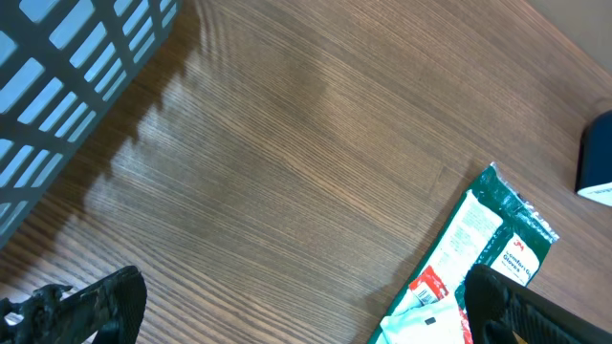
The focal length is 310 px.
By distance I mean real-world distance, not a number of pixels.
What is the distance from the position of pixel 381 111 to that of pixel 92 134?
27.8cm

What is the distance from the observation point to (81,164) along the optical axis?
10.12 inches

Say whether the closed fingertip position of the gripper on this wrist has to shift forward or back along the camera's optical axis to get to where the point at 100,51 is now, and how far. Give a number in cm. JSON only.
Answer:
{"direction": "forward", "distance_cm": 9.4}

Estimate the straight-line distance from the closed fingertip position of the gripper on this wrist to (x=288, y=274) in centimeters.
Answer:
20.9

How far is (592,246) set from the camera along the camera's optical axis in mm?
409

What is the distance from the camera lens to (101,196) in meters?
0.259

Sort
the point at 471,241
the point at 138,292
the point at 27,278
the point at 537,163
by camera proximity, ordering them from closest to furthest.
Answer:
the point at 138,292 → the point at 27,278 → the point at 471,241 → the point at 537,163

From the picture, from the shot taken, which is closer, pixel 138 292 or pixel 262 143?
pixel 138 292

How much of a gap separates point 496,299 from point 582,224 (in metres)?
0.461

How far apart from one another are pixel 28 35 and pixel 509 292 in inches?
7.70

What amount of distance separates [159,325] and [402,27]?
1.298ft

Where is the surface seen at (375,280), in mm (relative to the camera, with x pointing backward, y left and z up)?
(-318, -70, -110)

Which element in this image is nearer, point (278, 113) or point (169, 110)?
point (169, 110)

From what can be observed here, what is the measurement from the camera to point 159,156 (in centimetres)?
27.4

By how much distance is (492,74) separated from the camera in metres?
0.394

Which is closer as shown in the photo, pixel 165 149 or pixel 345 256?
pixel 165 149

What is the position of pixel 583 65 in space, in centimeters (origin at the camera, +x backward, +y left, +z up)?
(-44.3, -39.9, 15.5)

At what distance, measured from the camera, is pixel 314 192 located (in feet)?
1.016

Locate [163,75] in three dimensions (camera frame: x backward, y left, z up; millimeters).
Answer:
(-282, 132, 89)

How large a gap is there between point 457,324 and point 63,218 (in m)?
0.359

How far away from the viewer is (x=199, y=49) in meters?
0.294

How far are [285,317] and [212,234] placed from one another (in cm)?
10.3

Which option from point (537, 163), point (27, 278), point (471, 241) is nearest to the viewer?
point (27, 278)

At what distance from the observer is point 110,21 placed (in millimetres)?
178

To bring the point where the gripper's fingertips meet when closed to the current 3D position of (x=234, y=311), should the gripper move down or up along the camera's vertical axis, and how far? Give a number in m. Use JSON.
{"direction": "down", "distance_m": 0.091}

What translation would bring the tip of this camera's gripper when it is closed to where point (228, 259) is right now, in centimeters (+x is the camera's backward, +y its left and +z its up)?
(-18.6, 7.1, -4.5)

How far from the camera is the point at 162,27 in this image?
25.5 centimetres
